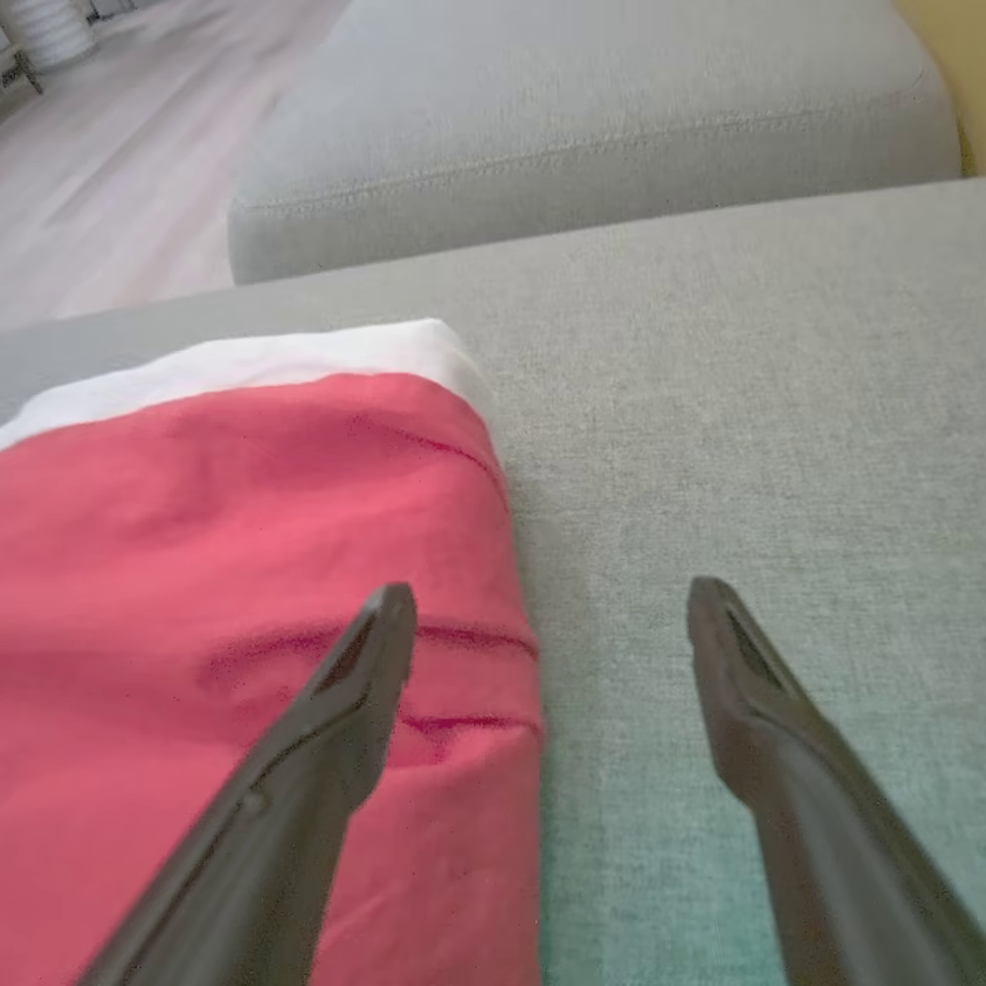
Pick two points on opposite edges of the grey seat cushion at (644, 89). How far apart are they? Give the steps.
Physical size ≈ 51.2 cm
Edge pixels: (251, 149), (921, 48)
Size in the image = sqrt((921 - 251)^2 + (149 - 48)^2) = 678 px
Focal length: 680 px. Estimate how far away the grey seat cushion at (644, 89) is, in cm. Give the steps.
Distance = focal length * physical size / size in the image = 680 * 51.2 / 678 = 51.4 cm
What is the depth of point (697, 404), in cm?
21.1
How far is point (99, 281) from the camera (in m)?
1.299
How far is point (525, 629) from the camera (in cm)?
14.3
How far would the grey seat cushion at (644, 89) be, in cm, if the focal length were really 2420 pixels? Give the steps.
Distance = focal length * physical size / size in the image = 2420 * 51.2 / 678 = 182.7 cm
